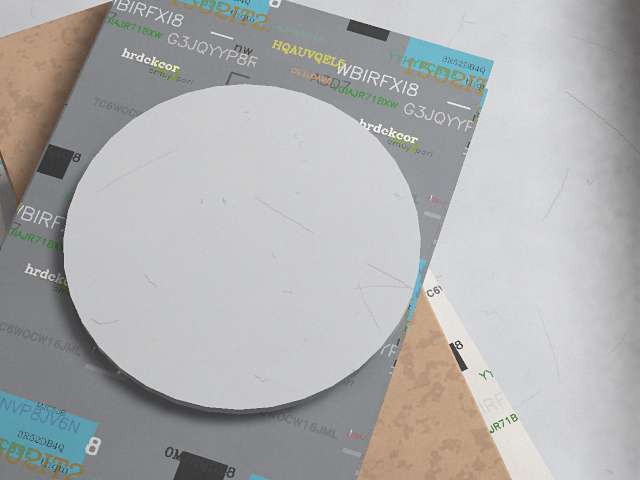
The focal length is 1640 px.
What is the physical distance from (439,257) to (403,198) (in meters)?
0.140

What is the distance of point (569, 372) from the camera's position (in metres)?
0.589

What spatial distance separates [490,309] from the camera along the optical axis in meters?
0.599

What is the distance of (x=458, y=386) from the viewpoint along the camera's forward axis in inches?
18.50

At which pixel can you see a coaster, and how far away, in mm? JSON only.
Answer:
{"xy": [242, 249], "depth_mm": 463}

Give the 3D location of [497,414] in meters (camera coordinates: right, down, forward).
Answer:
(0.061, 0.060, 0.566)

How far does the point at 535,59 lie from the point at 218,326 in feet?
0.790

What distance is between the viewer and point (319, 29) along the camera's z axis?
0.498 meters

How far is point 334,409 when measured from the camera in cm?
44.8

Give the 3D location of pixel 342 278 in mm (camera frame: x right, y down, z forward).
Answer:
(6, 11, 459)

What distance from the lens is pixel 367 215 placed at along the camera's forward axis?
1.534 ft

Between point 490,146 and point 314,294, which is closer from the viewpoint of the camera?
point 314,294

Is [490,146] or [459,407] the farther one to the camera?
[490,146]

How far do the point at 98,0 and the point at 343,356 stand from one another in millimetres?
258

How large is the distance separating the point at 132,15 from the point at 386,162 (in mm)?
93

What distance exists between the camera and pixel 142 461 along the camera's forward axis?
441 millimetres

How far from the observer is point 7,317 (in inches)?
18.03
